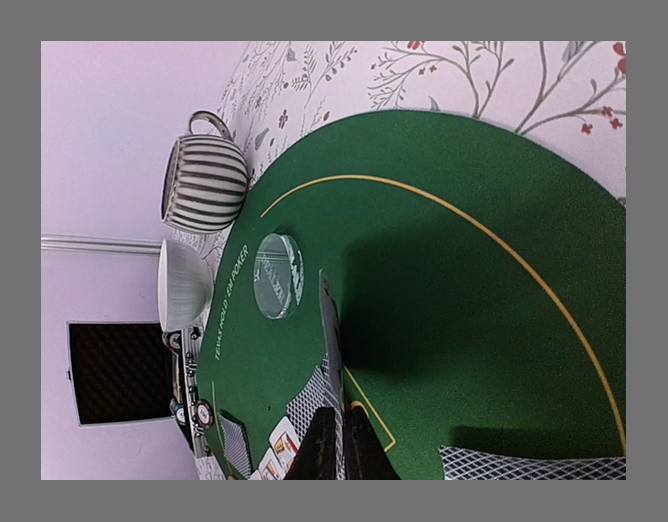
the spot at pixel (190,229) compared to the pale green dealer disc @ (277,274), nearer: the pale green dealer disc @ (277,274)
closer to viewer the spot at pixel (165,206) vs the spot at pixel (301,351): the spot at pixel (301,351)
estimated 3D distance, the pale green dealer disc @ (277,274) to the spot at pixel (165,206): 6.8 in
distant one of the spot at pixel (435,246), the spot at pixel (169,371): the spot at pixel (169,371)
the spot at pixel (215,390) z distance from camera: 13.8 in
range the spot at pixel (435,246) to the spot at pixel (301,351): 4.6 in
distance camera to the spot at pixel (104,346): 18.3 in
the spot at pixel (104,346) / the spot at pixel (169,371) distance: 5.5 in
